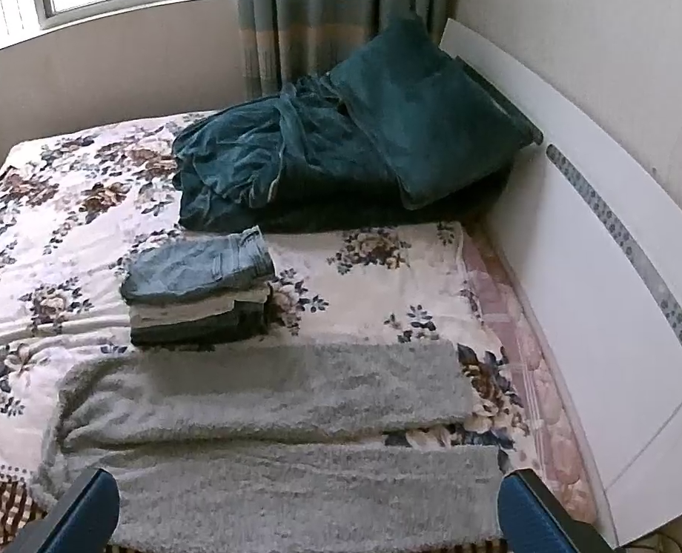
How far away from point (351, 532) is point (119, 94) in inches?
75.49

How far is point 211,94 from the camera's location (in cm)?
178.4

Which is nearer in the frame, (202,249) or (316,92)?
(202,249)

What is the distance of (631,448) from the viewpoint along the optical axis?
2.018ft

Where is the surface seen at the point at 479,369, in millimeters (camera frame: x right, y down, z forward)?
(273, 175, 831)

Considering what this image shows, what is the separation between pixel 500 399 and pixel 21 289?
1.14m

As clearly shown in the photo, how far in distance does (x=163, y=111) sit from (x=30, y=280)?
113.0cm

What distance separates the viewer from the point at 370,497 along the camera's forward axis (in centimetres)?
62.7

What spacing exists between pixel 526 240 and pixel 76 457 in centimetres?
105.8

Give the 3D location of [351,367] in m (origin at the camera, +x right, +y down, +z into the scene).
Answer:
(0.019, 0.166, 0.810)

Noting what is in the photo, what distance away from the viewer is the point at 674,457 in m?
0.51

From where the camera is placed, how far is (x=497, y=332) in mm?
910

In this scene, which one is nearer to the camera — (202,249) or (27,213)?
(202,249)

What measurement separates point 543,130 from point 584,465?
0.75 metres

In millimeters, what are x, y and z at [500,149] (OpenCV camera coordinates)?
(369, -302, 966)

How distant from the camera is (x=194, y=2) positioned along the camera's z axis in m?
1.51

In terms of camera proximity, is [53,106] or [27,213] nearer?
[27,213]

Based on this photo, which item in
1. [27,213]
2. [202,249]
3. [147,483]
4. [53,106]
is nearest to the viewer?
[147,483]

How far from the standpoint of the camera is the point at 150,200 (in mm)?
1207

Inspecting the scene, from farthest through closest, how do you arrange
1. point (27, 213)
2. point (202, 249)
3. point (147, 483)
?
point (27, 213)
point (202, 249)
point (147, 483)

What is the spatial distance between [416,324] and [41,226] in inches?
43.53

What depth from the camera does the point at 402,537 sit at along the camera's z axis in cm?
58.0

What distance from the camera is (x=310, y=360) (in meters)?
0.82
